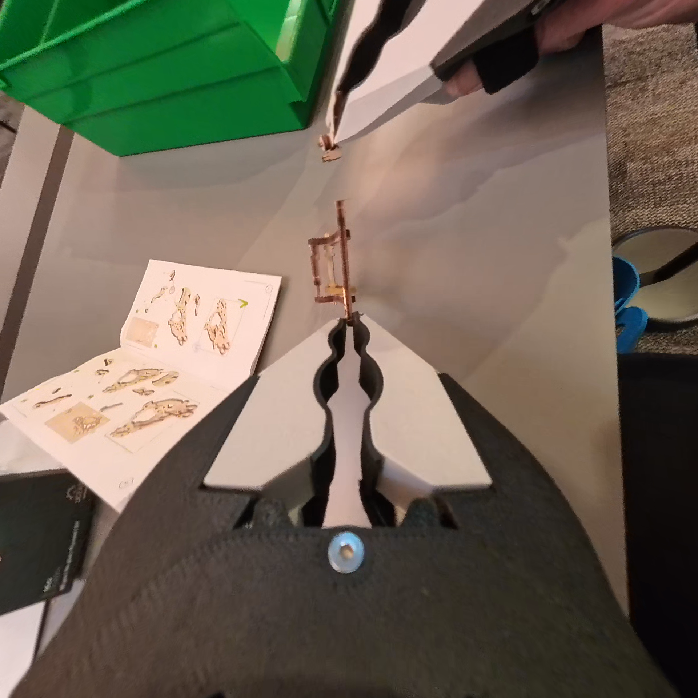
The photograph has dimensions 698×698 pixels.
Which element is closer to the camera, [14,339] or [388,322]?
[388,322]

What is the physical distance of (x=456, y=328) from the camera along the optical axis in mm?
165

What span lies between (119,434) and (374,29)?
25.5 cm

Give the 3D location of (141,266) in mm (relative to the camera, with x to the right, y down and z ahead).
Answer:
(-203, -81, 287)

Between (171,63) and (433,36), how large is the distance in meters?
0.185

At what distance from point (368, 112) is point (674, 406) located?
0.750 ft

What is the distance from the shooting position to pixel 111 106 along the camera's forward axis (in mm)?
252

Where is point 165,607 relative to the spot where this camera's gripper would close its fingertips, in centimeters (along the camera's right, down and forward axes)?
(-2.7, 5.4, -10.8)

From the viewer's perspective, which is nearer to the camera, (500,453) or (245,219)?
(500,453)

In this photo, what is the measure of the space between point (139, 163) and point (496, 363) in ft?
1.339

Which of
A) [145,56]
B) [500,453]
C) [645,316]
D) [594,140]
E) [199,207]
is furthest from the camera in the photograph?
[645,316]

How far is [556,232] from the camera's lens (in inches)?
6.05

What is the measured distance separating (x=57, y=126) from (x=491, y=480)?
2.191ft

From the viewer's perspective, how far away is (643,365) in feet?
0.625

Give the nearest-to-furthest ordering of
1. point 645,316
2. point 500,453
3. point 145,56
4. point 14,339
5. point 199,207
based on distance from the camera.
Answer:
1. point 500,453
2. point 145,56
3. point 199,207
4. point 14,339
5. point 645,316

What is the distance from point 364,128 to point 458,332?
11.9 centimetres

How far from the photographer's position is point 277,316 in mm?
214

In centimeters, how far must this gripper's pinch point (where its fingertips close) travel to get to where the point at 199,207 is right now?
21.4

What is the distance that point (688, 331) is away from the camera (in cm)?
64.4

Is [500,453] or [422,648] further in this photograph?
[500,453]

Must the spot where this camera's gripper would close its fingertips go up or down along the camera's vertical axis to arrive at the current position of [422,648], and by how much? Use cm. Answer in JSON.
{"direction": "down", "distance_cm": 5.6}

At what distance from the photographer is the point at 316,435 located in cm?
7.4

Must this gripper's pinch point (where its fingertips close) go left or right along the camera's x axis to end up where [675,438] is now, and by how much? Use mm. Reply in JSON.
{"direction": "right", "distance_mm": 171}

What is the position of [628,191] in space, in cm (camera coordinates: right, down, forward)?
(68.6, -38.7, 71.8)

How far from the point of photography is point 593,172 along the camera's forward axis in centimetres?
15.2

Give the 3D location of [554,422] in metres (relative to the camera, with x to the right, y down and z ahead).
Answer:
(0.098, 0.035, 0.140)

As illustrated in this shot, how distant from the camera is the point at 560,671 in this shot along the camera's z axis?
0.124ft
